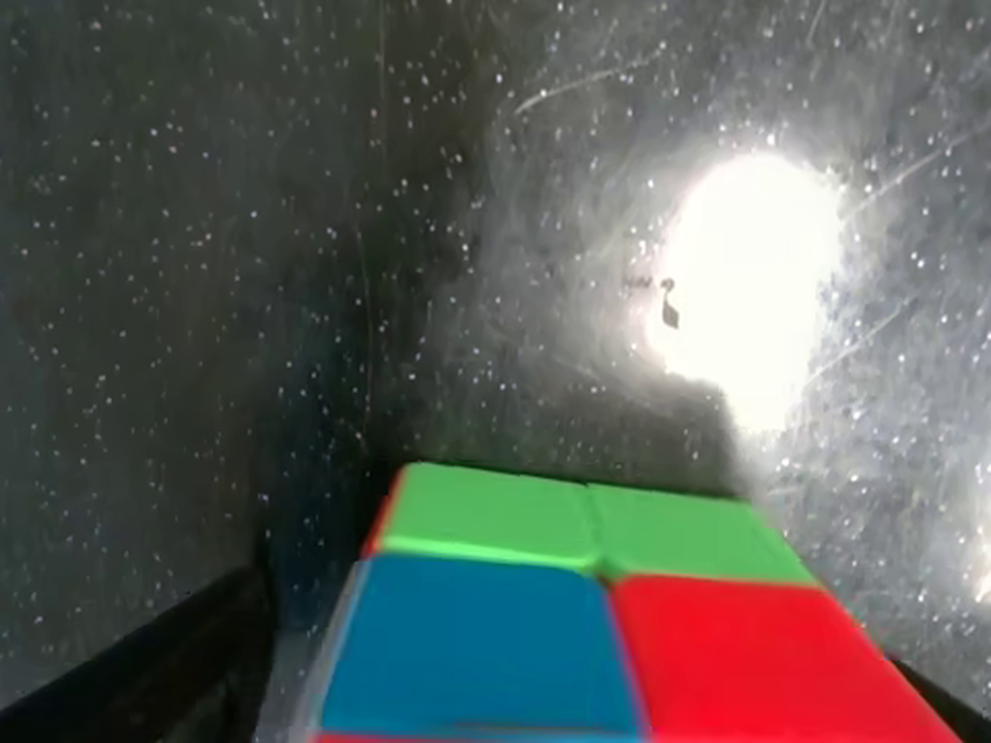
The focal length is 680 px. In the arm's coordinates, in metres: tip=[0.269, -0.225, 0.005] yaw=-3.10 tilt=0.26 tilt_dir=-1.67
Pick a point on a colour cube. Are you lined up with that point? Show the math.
Colour cube: at (585, 618)
Going straight down, the gripper lands at: (518, 585)
Gap right in the picture ≈ 0.006 m
Gap up in the picture ≈ 0.016 m, after correcting for the viewing angle (in raw pixels, the point is below the landing spot)
Picture right, in the arm's axes = (cos(yaw), sin(yaw)) = (cos(-3.10), sin(-3.10)) = (-0.999, -0.042)
Picture up, in the arm's axes = (-sin(yaw), cos(yaw)) = (0.042, -0.999)
Move = gap right × picture right + gap up × picture up = 0.006 × (-0.999, -0.042) + 0.016 × (0.042, -0.999) = (-0.005, -0.016) m
Goal = tip + move = (0.269, -0.225) + (-0.005, -0.016) = (0.264, -0.241) m
Length of the move = √((-0.005)² + (-0.016)²) = 0.017 m
Lined up (within 0.02 m)? 0.017 < 0.02, so yes
